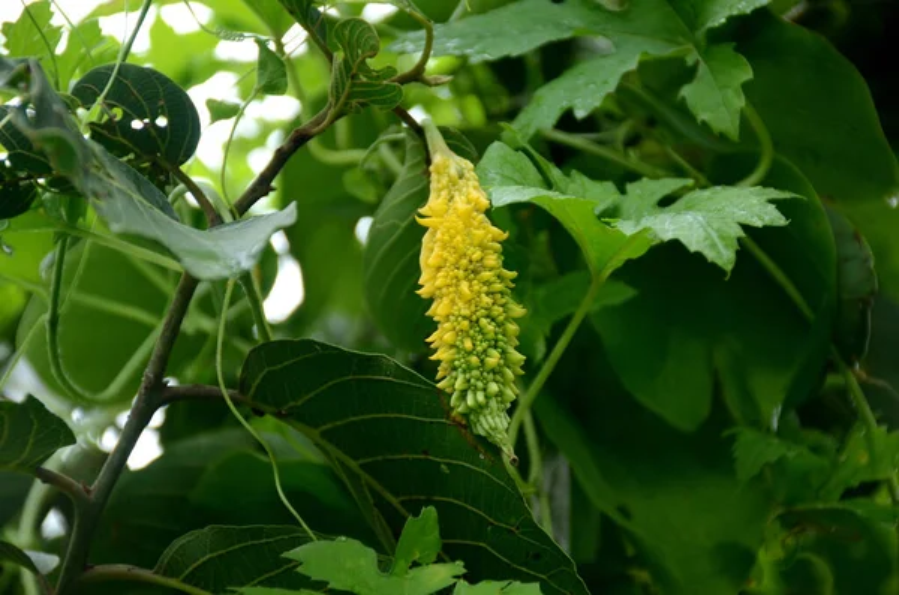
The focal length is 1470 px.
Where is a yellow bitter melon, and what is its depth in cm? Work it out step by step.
Position in the image: (468, 297)
Edge pixels: (429, 123), (510, 456)
Span in the image = sqrt((510 - 429)**2 + (456 - 123)**2) = 343 px
Actual span ~ 10.1 cm
Depth = focal length * actual span / span in the image = 1470 * 10.1 / 343 = 43.3 cm
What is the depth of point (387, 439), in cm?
47.4
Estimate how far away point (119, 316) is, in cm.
64.7
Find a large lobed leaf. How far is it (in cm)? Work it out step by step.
Position in the image: (631, 209)
Edge pixels: (484, 185), (784, 224)
Span in the image = sqrt((784 - 484)**2 + (224 - 185)**2) = 303 px
Actual span ~ 9.7 cm
Depth = focal length * actual span / span in the image = 1470 * 9.7 / 303 = 47.1 cm
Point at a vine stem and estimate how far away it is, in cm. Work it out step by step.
Position in the image: (237, 412)
Edge pixels: (225, 290), (312, 538)
Span in the image = sqrt((312 - 225)**2 + (538 - 290)**2) = 263 px
Actual span ~ 8.4 cm
Depth = focal length * actual span / span in the image = 1470 * 8.4 / 263 = 47.0 cm
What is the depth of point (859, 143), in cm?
59.8
